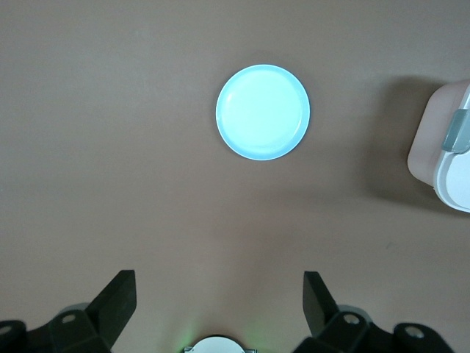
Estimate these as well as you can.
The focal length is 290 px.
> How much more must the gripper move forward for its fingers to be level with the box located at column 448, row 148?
around 28.3 cm
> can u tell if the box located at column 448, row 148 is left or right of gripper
right
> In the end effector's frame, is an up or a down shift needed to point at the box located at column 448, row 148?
up
